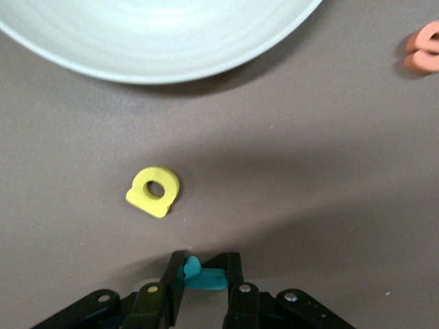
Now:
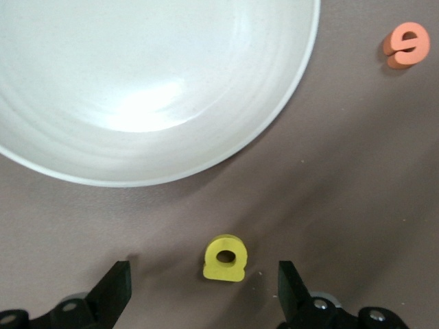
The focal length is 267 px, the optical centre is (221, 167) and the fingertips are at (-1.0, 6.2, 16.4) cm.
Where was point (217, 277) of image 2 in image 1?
[138, 204]
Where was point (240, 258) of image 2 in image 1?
[168, 195]
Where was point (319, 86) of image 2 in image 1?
[321, 57]
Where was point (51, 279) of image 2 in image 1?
out of view
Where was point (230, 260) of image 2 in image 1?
[157, 193]
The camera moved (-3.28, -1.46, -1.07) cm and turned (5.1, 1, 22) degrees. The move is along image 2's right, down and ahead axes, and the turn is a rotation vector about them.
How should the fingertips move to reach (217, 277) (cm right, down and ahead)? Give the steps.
Same point in image 1: (138, 204)
Lens distortion: small
Without the rotation = (138, 204) rotated by (-5.1, -1, -22) degrees = (156, 259)
Disparity in x = 156 − 217 = -61 px
Pixels from centre = 156 − 221 = -65 px
Depth = (focal length × move right − pixels from centre × move ahead) / disparity = (267 × (-3.28) − (-65) × (-1.07)) / (-61) = (-875.76 − 69.55) / (-61) = -945.31 / (-61) = 15.5 cm
Right of the camera = (x − centre x) × depth / focal length = (217 − 221) × 15.5 / 267 = -0.2 cm
Down from the camera = (y − centre y) × depth / focal length = (277 − 167) × 15.5 / 267 = 6.4 cm
Offset = (right, down, depth) − fingertips = (-0.2, 6.4, 15.5) − (-1.0, 6.2, 16.4) = (0.8, 0.2, -0.9) cm
Would the fingertips close on that exact spot? yes
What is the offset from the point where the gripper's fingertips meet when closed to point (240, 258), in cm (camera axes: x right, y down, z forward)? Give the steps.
Same point in image 1: (168, 195)
Lens distortion: small
Without the rotation = (168, 195) rotated by (-5.1, -1, -22) degrees = (182, 238)
Disparity in x = 182 − 240 = -58 px
Pixels from centre = 182 − 221 = -39 px
Depth = (focal length × move right − pixels from centre × move ahead) / disparity = (267 × (-3.28) − (-39) × (-1.07)) / (-58) = (-875.76 − 41.73) / (-58) = -917.49 / (-58) = 15.8 cm
Right of the camera = (x − centre x) × depth / focal length = (240 − 221) × 15.8 / 267 = 1.1 cm
Down from the camera = (y − centre y) × depth / focal length = (258 − 167) × 15.8 / 267 = 5.4 cm
Offset = (right, down, depth) − fingertips = (1.1, 5.4, 15.8) − (-1.0, 6.2, 16.4) = (2.1, -0.8, -0.6) cm
Would the fingertips close on that exact spot? maybe
